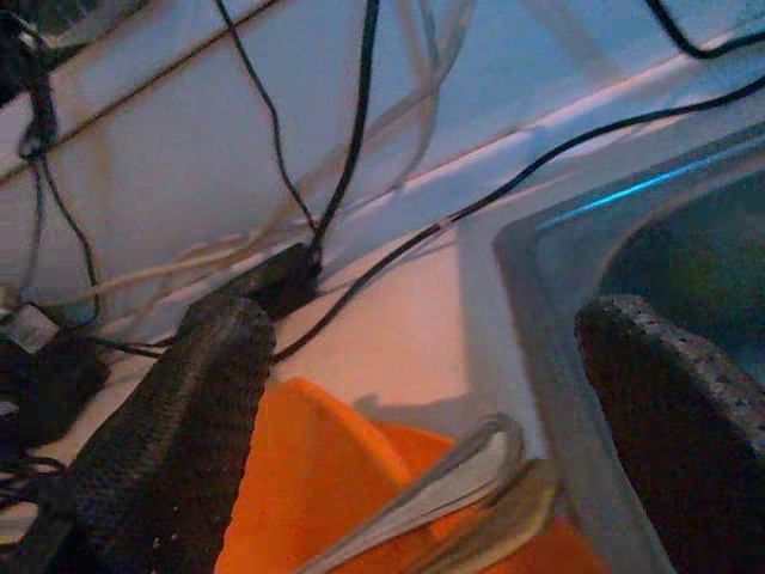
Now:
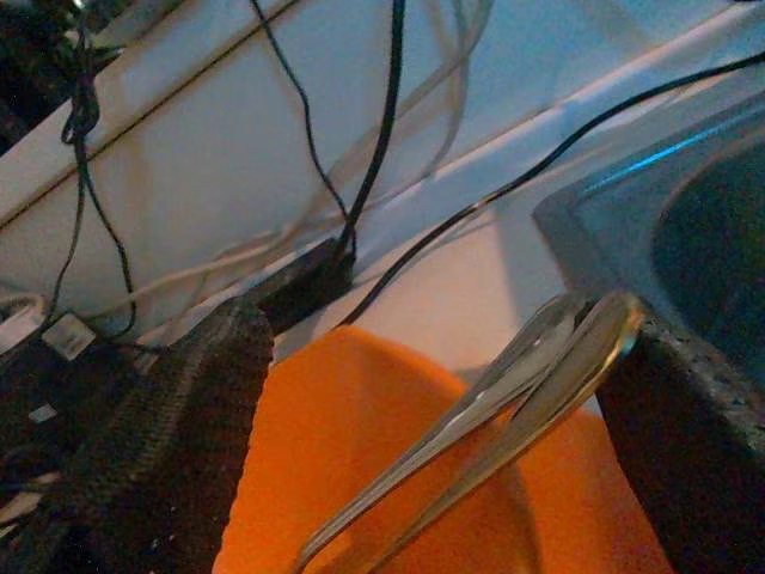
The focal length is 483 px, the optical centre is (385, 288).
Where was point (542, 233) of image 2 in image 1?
[499, 264]
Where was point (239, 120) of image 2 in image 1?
[206, 125]
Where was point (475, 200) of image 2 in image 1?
[439, 218]
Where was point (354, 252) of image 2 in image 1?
[320, 262]
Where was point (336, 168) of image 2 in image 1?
[304, 180]
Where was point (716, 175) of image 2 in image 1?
[664, 222]
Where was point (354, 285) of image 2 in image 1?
[320, 293]
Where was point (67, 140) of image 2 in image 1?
[22, 155]
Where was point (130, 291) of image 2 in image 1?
[94, 284]
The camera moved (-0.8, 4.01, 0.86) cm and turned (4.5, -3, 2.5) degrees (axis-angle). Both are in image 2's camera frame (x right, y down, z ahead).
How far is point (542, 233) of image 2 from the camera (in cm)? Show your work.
Same point in image 1: (499, 264)
Lens distortion: small
Without the rotation = (499, 264) rotated by (-4.5, 3, -2.5) degrees = (526, 296)
Parallax in y = 296 - 233 = 63 px
Pixels from centre = 296 - 288 = 8 px
Depth = (focal length * move down - pixels from centre * move ahead) / parallax = (483 * 4.01 - 8 * 0.86) / 63 = (1936.83 - 6.88) / 63 = 1929.95 / 63 = 30.6 cm
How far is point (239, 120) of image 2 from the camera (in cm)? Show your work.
Same point in image 1: (206, 125)
Lens distortion: small
Without the rotation = (206, 125) rotated by (-4.5, 3, -2.5) degrees = (232, 176)
Parallax in y = 176 - 120 = 56 px
Pixels from centre = 176 - 288 = -112 px
Depth = (focal length * move down - pixels from centre * move ahead) / parallax = (483 * 4.01 - (-112) * 0.86) / 56 = (1936.83 - (-96.32)) / 56 = 2033.15 / 56 = 36.3 cm
